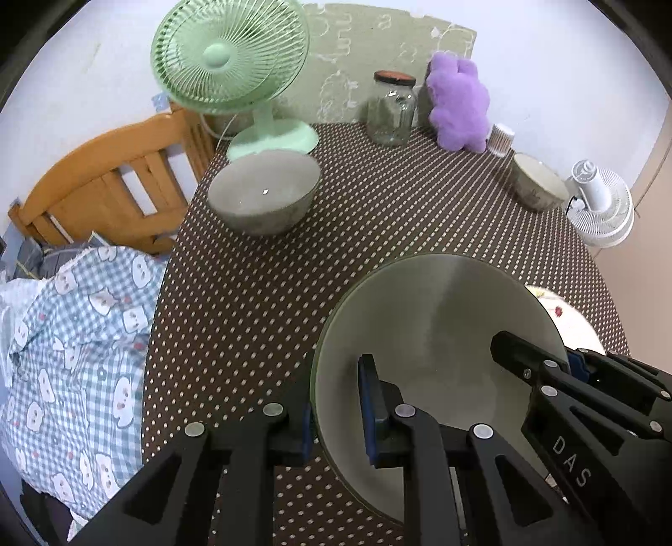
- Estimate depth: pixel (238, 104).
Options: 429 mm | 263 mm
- 263 mm
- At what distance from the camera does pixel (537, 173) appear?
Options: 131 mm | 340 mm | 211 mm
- 340 mm
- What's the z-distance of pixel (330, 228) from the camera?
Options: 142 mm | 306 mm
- 306 mm
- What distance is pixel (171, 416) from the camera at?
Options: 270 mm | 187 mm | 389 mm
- 187 mm
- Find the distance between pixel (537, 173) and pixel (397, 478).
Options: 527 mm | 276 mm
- 527 mm
